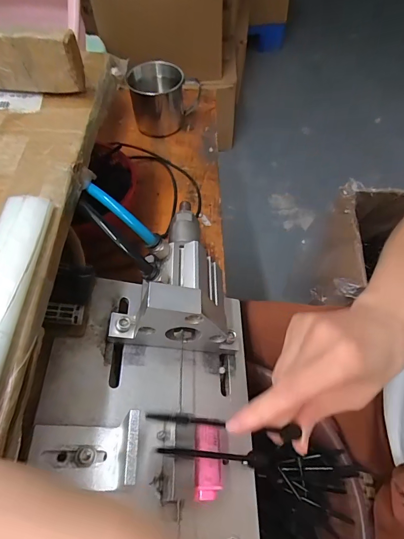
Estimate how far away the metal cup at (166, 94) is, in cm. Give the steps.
Edge pixels: (161, 60), (161, 138)
True span ~ 10.6 cm
Apparent span = 138 - 60 = 78 px
Focal length ~ 350 px
Depth = focal length * true span / apparent span = 350 * 10.6 / 78 = 47.6 cm
